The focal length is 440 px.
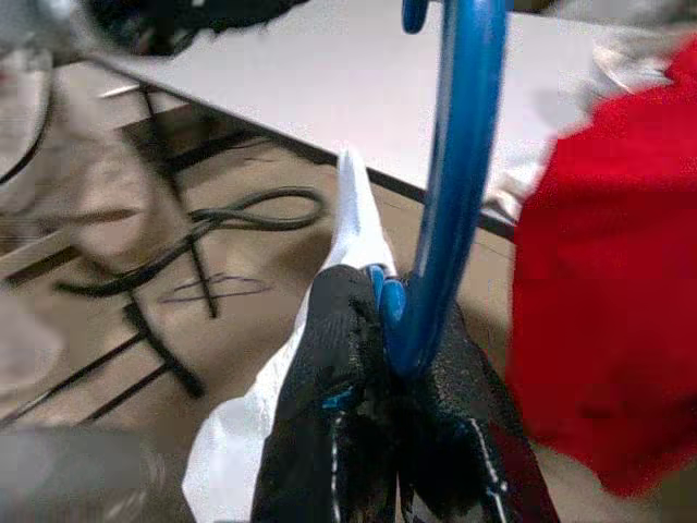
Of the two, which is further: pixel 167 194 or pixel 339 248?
pixel 167 194

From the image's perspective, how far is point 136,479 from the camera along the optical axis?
1.312 feet

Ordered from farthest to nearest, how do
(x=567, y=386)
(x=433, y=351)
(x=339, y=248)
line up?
1. (x=567, y=386)
2. (x=339, y=248)
3. (x=433, y=351)

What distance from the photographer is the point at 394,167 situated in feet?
1.32

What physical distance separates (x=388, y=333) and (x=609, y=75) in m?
0.51

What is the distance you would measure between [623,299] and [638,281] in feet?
0.05

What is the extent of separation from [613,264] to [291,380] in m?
0.27

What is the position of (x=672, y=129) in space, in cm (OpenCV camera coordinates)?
(20.5, -7.9, 27.3)

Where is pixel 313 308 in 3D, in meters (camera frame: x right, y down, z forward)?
(-0.006, 0.009, 0.075)

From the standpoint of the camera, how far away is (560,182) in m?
0.28

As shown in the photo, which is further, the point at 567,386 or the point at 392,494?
the point at 567,386

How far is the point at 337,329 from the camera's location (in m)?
0.07

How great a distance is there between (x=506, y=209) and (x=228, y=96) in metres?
0.37

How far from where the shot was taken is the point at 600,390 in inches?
12.07

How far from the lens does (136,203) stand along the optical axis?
0.80 metres

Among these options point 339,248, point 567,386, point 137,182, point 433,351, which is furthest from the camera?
point 137,182

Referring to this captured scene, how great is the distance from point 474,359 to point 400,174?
1.116 feet

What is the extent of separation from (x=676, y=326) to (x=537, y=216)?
4.06 inches

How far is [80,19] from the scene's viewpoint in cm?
19.7

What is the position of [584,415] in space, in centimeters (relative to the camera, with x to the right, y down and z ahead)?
(18.4, 12.4, 33.6)

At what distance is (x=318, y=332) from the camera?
0.220 ft

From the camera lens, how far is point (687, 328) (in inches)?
9.81

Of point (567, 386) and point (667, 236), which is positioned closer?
point (667, 236)
